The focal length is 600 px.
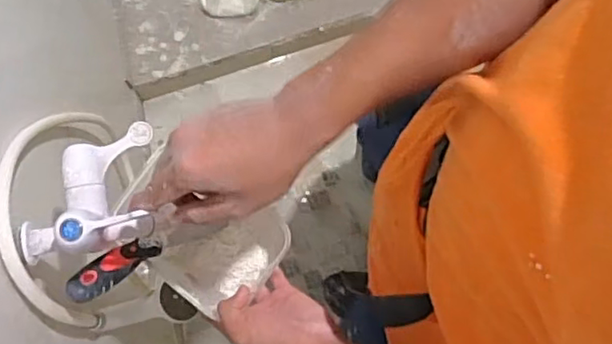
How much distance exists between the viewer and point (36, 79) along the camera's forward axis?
129.8cm

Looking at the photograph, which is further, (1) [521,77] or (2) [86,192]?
(2) [86,192]

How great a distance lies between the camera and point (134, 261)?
567 millimetres

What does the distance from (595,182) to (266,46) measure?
119.6 centimetres

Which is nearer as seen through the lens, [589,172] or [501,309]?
[589,172]

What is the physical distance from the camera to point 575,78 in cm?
30.0

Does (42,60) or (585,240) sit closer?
(585,240)

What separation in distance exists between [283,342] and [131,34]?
40.14 inches

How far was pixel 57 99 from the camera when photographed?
4.397ft

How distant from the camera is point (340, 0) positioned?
143.3 cm

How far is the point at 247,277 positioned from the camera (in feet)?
2.103

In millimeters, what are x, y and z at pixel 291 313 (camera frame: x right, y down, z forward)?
(-15, 134, 577)

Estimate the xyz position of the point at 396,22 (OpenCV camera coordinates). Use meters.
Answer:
(0.060, -0.101, 0.419)

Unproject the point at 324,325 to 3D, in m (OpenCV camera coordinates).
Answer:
(0.015, 0.139, 0.562)

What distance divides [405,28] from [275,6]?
3.402ft

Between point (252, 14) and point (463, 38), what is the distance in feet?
3.408

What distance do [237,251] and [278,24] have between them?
2.862ft

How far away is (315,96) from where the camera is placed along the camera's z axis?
425 mm

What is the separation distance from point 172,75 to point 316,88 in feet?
3.256

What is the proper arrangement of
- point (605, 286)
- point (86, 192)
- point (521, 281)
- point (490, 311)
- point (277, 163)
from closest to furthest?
point (605, 286) → point (521, 281) → point (490, 311) → point (277, 163) → point (86, 192)

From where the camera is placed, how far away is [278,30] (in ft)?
4.595

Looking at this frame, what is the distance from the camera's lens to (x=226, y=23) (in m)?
1.384

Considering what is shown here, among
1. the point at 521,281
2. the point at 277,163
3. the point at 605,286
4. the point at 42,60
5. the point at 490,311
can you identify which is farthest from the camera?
the point at 42,60
